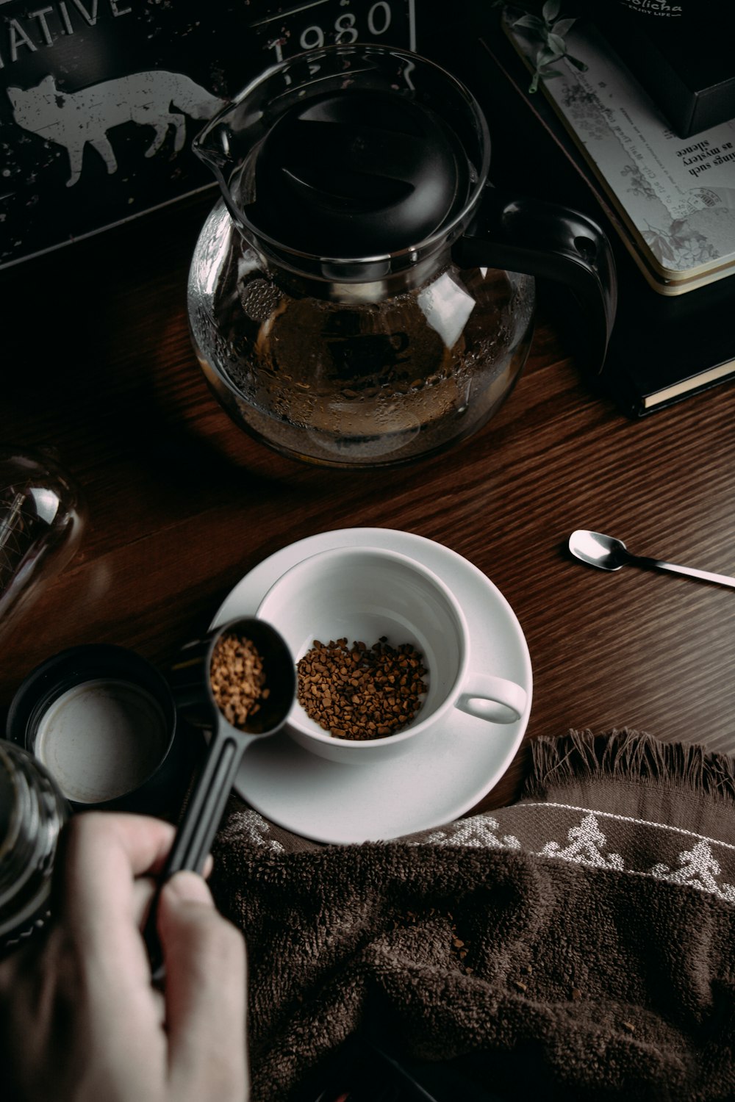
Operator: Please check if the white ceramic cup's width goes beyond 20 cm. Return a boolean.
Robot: False
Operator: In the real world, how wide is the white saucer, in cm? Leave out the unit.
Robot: 13.9
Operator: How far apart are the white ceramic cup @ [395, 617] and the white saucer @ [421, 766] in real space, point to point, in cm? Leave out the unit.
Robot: 7.4
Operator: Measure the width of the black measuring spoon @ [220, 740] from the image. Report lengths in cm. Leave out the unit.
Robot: 4.0
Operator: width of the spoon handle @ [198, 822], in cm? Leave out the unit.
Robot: 1.3
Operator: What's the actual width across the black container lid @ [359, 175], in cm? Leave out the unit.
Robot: 8.2
